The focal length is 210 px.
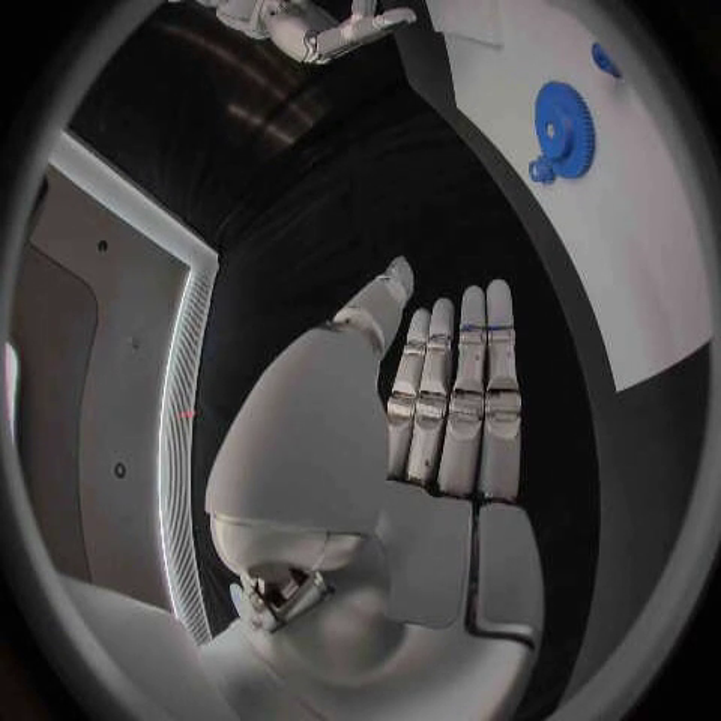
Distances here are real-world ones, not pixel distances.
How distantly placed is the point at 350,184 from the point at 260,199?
0.79 meters

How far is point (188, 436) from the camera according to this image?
1.11 metres

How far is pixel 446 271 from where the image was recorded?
594 millimetres

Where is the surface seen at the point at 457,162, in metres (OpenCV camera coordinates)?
(0.389, -0.655, 0.639)

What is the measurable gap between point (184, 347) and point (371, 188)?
4.897 feet

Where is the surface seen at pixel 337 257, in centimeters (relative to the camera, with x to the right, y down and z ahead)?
(-10.8, -34.4, 80.4)

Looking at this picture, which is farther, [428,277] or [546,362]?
[428,277]

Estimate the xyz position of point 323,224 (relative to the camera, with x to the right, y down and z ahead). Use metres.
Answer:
(-0.190, -0.524, 0.887)

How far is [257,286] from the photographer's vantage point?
3.388ft

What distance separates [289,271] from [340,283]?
0.34 m

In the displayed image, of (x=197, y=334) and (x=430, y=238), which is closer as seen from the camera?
(x=430, y=238)

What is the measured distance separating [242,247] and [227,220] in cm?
27.3

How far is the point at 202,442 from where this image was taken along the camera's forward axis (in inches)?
42.30

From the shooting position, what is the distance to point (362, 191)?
2.693 ft

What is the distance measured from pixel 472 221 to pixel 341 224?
0.55 m

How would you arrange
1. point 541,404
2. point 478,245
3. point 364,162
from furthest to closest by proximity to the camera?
point 364,162 → point 478,245 → point 541,404

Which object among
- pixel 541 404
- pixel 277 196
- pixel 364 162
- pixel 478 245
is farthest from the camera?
pixel 277 196

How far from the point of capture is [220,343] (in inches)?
44.23

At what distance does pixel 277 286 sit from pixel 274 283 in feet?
0.12

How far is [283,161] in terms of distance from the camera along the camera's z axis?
101.1 cm

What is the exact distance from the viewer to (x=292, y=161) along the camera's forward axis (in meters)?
1.03

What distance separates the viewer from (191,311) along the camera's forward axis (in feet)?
3.94
